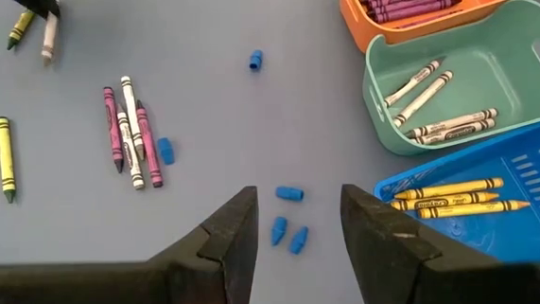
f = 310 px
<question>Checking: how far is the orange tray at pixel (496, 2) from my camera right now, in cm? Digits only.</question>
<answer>24.8</answer>
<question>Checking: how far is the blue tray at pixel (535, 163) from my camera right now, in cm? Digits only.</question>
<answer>24.9</answer>
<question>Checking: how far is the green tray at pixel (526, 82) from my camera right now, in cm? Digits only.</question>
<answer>27.1</answer>
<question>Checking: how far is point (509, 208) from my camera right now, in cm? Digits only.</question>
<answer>25.4</answer>
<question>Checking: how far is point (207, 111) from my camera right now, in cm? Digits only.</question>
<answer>30.4</answer>
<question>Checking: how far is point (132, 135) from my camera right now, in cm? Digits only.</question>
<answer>29.4</answer>
